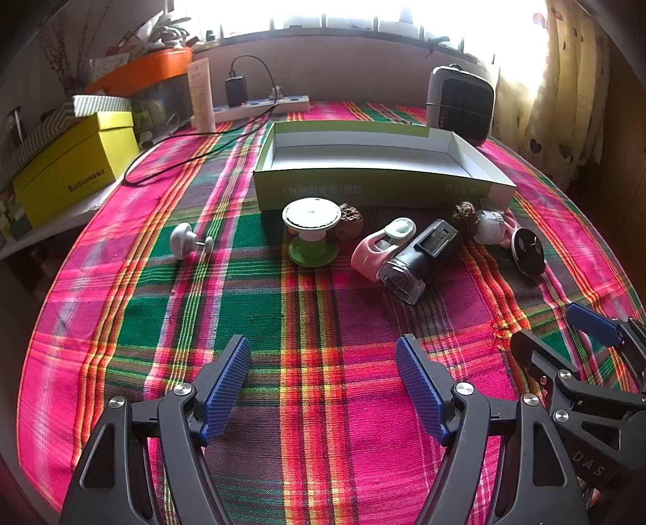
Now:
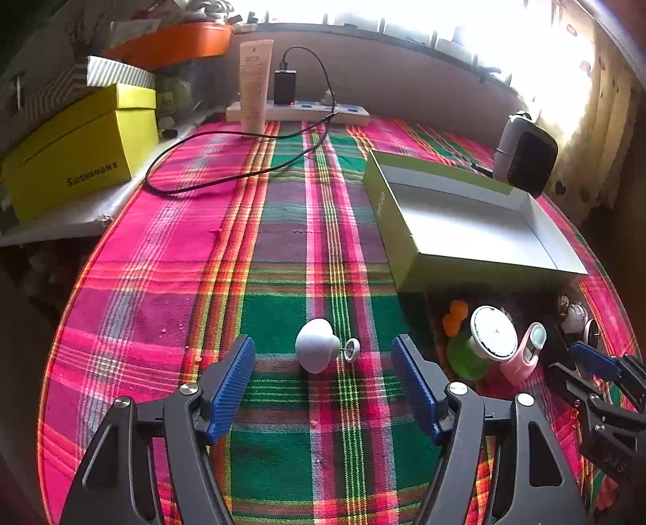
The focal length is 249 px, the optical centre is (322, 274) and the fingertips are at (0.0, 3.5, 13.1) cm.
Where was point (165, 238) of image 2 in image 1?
[129, 209]
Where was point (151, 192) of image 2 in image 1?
[127, 185]
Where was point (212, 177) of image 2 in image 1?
[167, 167]
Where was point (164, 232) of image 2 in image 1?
[129, 206]
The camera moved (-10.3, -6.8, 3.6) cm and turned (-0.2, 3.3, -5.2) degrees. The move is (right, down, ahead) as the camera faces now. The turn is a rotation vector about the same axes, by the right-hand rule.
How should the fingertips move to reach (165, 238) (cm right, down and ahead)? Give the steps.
Match in image 1: (129, 209)
Lens distortion: too large to triangulate
Estimated depth ≈ 16.5 cm
Right of the camera ≈ -12.2 cm
Down from the camera ≈ -2.8 cm
From the fingertips = (right, down, depth) - fingertips = (-12.2, -2.8, 16.5) - (0.0, 3.5, 13.1) = (-12.2, -6.3, 3.4) cm
Between the fingers? no
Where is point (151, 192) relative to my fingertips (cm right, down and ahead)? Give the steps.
Match in image 1: (127, 185)
Lens distortion: too large to triangulate
Estimated depth ≈ 20.5 cm
Right of the camera ≈ -17.9 cm
Down from the camera ≈ -8.6 cm
From the fingertips = (right, down, depth) - fingertips = (-17.9, -8.6, 20.5) - (0.0, 3.5, 13.1) = (-17.9, -12.1, 7.4) cm
Between the fingers? no
